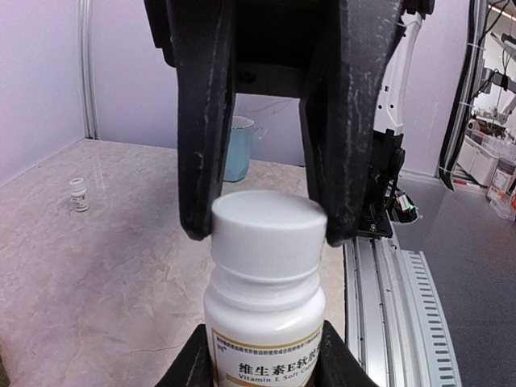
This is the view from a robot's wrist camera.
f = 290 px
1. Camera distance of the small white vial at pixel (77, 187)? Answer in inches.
The camera is 15.7in from the small white vial at pixel (77, 187).
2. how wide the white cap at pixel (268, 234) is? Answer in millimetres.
About 25mm across.
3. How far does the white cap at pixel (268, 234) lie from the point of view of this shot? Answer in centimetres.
The white cap at pixel (268, 234) sits about 5.6cm away.
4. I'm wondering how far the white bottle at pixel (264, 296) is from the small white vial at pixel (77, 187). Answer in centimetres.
My estimate is 45.2cm.
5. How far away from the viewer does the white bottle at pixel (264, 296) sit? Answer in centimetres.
6.0cm or so.
